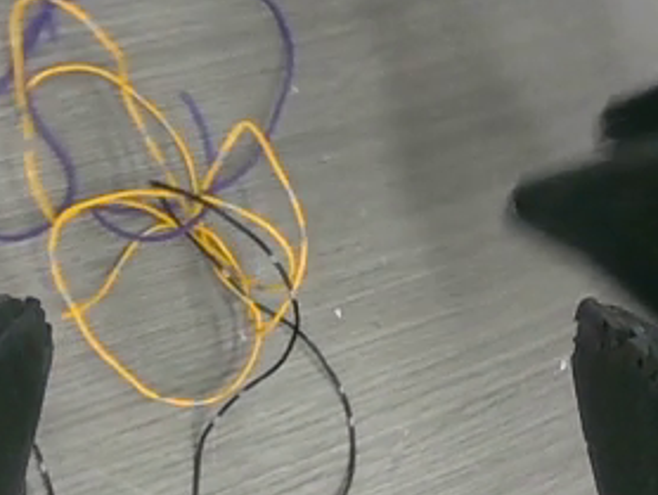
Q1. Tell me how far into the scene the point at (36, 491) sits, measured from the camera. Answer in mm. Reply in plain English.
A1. Relative to the camera, the point at (36, 491) sits at a depth of 284 mm.

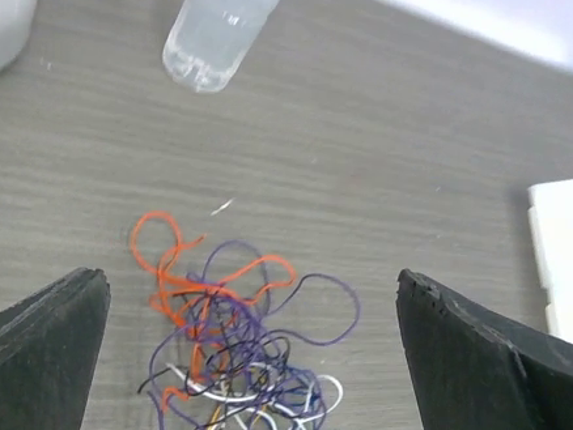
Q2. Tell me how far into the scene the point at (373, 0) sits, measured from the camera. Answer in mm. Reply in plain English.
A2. Relative to the camera, the point at (373, 0) sits at a depth of 644 mm.

